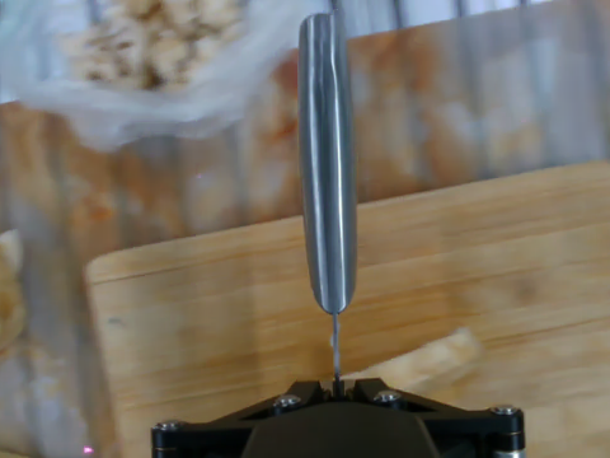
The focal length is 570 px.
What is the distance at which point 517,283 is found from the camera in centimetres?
34.3

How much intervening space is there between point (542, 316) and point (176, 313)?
22.7 cm

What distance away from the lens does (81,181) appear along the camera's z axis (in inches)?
15.71

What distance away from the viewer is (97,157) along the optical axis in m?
0.398

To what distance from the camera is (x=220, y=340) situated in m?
0.365

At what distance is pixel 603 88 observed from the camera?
357 mm

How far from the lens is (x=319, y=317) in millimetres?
357

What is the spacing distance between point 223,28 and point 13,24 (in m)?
0.121

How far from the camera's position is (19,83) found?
0.334 m

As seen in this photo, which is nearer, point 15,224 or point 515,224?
point 515,224

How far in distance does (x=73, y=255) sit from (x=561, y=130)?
0.331m

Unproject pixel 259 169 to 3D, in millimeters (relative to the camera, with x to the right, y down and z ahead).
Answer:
(-30, -39, 384)

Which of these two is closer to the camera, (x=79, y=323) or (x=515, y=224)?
(x=515, y=224)

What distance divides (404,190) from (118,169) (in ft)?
0.629

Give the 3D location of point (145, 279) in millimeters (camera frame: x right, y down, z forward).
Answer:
(-101, 32, 373)

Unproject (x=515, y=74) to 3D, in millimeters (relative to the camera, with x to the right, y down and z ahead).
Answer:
(135, -99, 364)

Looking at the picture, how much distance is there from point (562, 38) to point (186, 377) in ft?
1.056

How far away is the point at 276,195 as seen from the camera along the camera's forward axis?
1.251 feet

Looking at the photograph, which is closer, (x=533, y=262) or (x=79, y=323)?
(x=533, y=262)

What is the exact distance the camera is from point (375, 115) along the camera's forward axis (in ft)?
1.231

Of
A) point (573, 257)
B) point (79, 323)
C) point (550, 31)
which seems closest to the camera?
point (573, 257)

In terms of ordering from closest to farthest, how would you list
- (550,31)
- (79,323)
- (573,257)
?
(573,257), (550,31), (79,323)

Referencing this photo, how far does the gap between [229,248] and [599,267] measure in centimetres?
22.8
